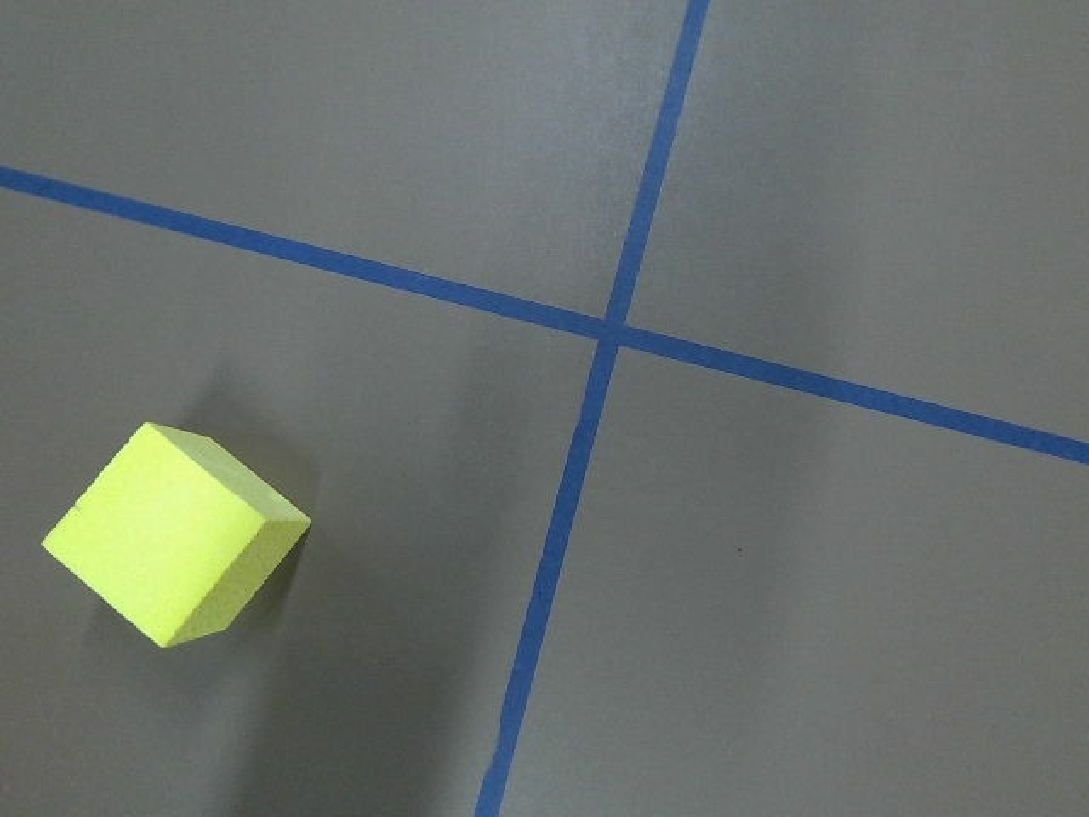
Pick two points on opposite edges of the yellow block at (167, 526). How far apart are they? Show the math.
Actual span ≈ 8.0 cm
Endpoints: (102, 471), (250, 596)
Span in the image = √((250 - 102)² + (596 - 471)²) = 194 px
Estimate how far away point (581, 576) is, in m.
0.36
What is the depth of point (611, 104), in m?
0.39
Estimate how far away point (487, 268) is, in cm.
37.6
